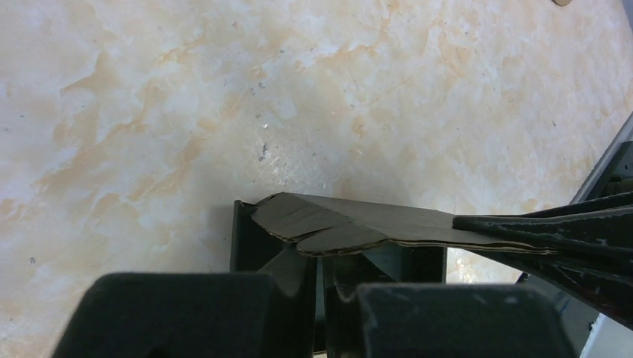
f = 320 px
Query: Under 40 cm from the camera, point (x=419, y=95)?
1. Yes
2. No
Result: 1
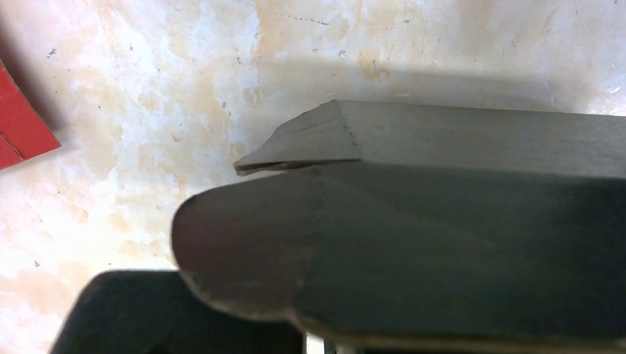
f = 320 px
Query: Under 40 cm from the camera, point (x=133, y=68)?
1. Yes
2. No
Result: 1
